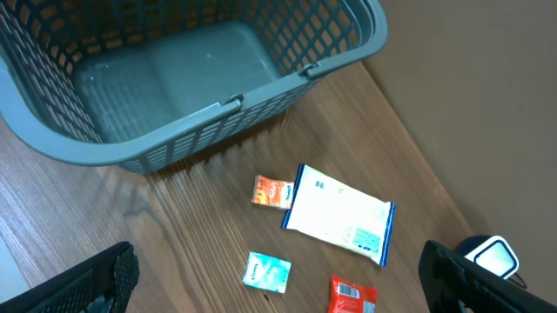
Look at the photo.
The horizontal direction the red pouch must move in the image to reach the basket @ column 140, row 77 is left.
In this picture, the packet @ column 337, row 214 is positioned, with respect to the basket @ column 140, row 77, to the right.
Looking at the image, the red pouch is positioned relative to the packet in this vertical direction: down.
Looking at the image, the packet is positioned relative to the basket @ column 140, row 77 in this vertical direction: down.
